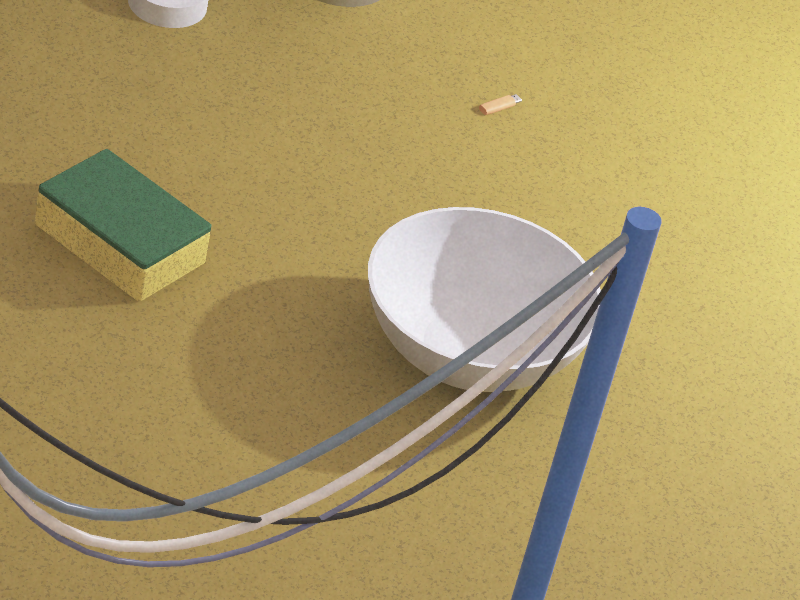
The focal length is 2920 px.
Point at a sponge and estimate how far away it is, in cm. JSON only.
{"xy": [122, 224], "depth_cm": 198.0}
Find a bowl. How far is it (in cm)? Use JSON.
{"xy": [472, 291], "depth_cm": 203.3}
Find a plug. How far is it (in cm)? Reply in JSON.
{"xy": [499, 104], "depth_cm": 220.5}
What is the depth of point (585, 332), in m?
1.972
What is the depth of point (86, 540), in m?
1.412
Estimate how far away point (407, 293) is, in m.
2.011
